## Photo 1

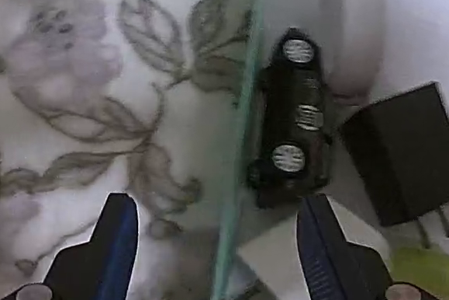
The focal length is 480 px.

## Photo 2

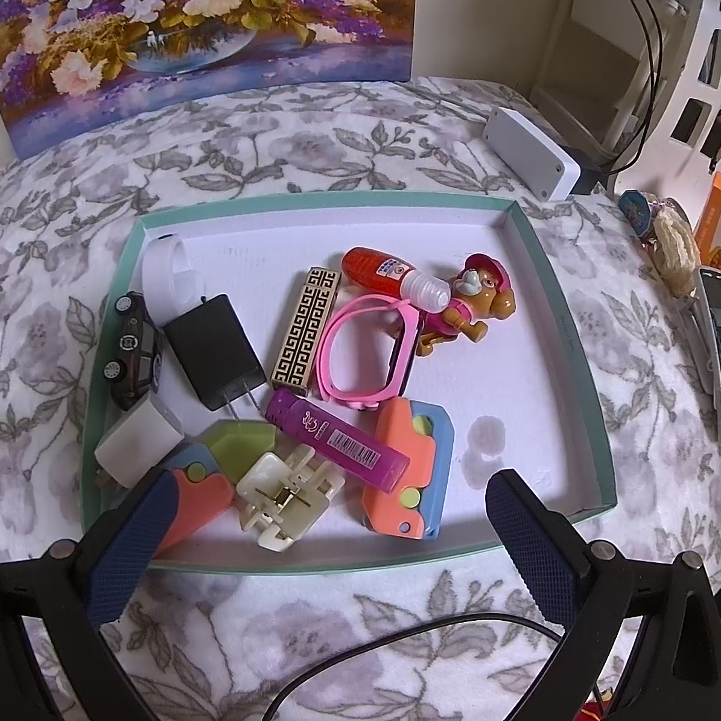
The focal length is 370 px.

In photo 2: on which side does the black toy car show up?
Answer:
left
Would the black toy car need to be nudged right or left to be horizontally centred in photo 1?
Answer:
left
